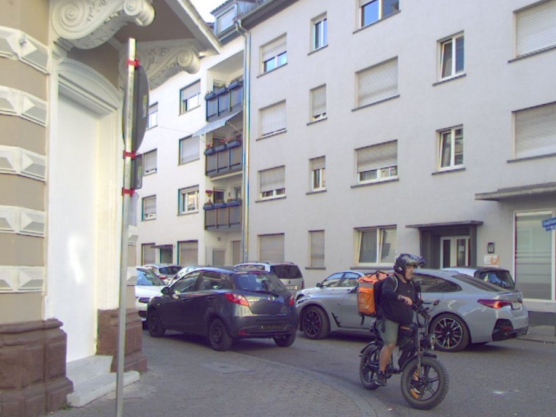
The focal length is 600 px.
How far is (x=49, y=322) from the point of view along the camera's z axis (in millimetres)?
6157

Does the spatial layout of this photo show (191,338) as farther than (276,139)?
No

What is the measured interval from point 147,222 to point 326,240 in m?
17.4

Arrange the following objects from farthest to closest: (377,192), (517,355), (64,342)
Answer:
(377,192) > (517,355) > (64,342)

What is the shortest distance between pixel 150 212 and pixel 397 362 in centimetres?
3198

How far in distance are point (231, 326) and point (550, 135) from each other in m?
10.6

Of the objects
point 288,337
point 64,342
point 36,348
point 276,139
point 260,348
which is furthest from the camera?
point 276,139

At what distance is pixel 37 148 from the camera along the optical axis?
20.0ft

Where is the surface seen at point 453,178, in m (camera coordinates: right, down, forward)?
(5.31, -0.84, 18.56)

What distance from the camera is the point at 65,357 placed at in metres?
6.96

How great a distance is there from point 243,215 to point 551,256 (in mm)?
15134

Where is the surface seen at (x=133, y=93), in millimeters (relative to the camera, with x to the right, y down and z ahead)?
(-1026, -776, 4312)

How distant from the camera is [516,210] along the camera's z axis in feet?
55.5

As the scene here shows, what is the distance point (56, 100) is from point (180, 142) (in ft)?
91.2

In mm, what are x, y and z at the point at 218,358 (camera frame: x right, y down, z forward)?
(-926, 2246, 9225)

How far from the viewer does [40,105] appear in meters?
6.09

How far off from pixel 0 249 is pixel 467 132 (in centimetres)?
1525

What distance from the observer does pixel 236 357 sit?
9404mm

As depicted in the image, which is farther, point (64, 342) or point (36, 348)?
point (64, 342)

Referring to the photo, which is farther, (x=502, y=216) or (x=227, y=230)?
(x=227, y=230)

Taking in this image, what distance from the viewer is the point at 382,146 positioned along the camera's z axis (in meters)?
21.4

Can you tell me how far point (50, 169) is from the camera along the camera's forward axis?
681 centimetres

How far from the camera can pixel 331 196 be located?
23.3 m
